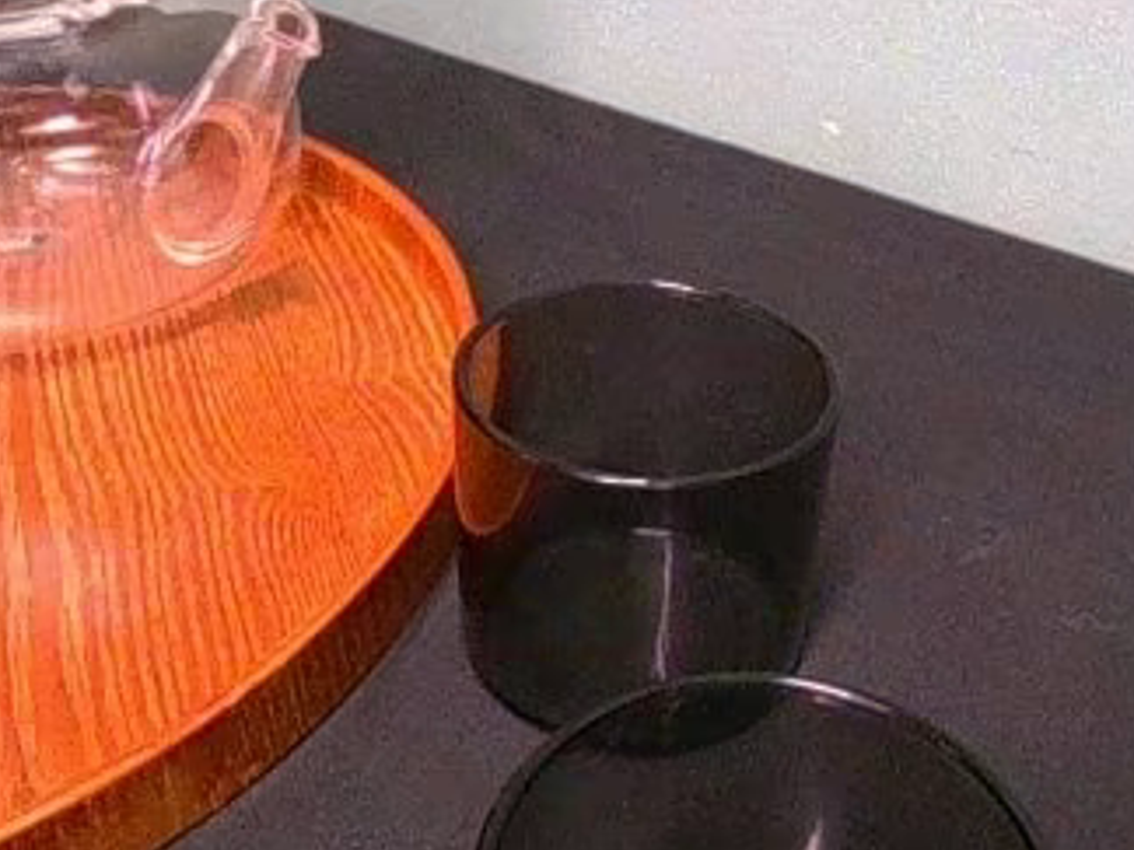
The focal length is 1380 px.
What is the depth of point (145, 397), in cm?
31.7
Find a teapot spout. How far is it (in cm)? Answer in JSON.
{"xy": [211, 159], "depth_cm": 30.8}
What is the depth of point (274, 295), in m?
0.358
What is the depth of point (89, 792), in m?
0.207
